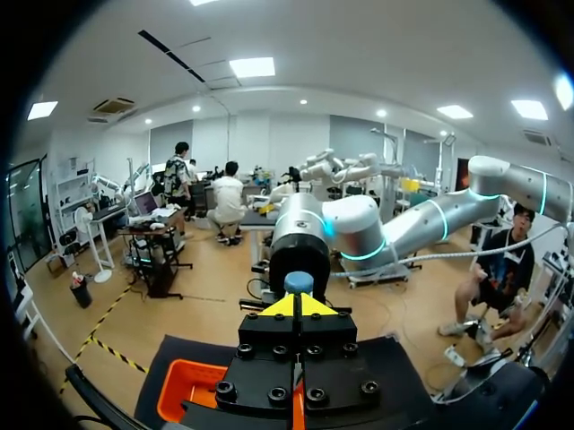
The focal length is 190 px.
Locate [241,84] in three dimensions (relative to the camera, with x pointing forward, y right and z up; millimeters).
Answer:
(2557, -951, 2437)

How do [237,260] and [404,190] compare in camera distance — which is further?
[404,190]

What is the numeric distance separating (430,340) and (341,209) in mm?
1582

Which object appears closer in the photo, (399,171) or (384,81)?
(399,171)

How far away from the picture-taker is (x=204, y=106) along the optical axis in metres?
3.17

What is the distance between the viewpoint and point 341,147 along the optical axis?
473.4 cm

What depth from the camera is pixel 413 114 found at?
10.215 ft

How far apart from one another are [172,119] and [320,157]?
425.8 centimetres

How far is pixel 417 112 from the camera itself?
2.95 m

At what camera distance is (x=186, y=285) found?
173.7 cm

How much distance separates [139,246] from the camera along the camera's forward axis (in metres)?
1.73

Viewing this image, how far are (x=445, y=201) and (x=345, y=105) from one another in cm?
408.3

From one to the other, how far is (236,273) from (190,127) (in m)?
4.47

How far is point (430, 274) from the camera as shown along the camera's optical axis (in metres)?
1.99

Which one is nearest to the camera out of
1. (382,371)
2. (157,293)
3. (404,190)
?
(382,371)

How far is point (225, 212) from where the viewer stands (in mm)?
2536

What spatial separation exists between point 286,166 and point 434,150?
5.00m

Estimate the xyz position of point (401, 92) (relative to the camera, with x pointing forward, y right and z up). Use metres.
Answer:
(2.367, 1.842, 2.319)

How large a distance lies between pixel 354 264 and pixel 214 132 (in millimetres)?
5230

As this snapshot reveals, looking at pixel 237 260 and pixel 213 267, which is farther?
pixel 237 260

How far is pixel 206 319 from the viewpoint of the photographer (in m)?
1.35

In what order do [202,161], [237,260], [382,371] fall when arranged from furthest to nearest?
1. [202,161]
2. [237,260]
3. [382,371]

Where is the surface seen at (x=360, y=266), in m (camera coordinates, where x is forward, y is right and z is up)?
(0.362, 0.130, -0.085)
